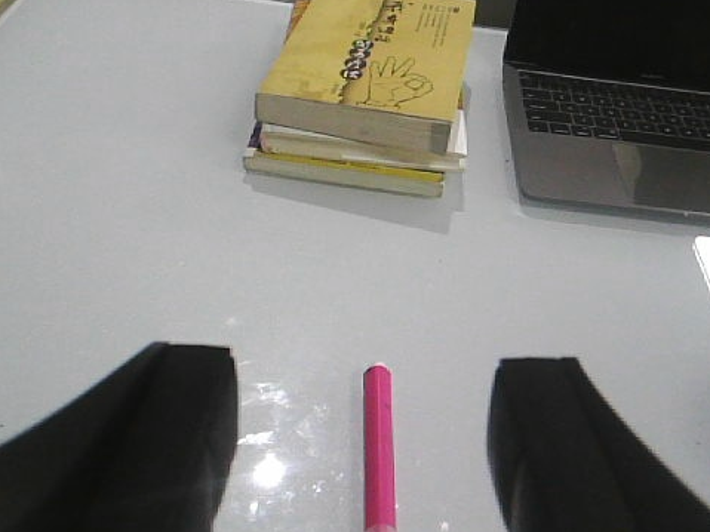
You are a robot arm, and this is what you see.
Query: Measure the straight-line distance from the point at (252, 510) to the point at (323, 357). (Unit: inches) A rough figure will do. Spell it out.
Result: Four inches
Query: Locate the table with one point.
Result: (80, 208)
